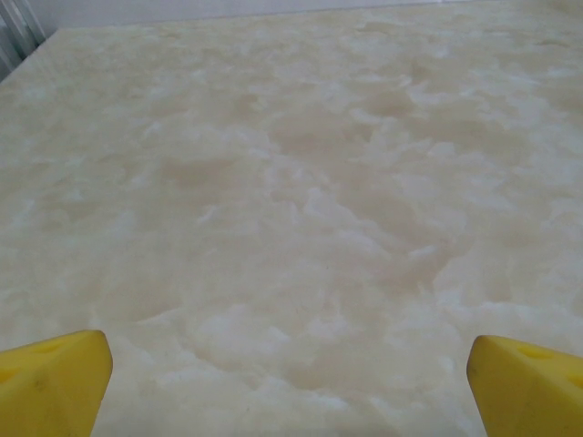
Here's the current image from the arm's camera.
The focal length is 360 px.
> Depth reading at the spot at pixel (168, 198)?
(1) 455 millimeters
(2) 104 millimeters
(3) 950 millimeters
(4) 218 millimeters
(4) 218 millimeters
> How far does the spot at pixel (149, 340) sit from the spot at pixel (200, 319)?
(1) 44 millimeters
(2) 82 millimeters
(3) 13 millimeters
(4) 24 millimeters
(4) 24 millimeters
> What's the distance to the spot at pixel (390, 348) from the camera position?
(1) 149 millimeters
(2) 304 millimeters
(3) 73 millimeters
(1) 149 millimeters
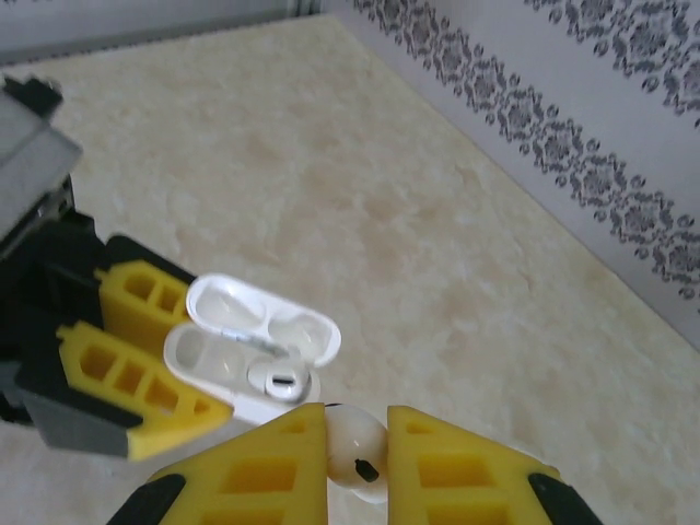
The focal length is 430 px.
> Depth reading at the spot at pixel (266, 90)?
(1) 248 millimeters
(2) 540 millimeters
(2) 540 millimeters
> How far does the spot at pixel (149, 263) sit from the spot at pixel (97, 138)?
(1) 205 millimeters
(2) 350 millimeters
(2) 350 millimeters
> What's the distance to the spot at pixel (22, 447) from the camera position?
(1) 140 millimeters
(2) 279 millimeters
(2) 279 millimeters
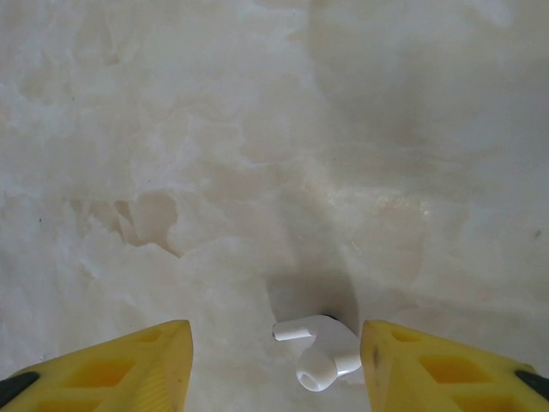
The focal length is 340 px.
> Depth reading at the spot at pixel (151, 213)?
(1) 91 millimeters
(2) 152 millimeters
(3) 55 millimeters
(2) 152 millimeters
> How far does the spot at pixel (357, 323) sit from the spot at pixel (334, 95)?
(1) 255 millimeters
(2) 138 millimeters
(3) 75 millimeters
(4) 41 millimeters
(3) 75 millimeters
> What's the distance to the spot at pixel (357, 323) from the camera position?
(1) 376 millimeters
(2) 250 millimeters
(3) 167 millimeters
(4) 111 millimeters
(4) 111 millimeters
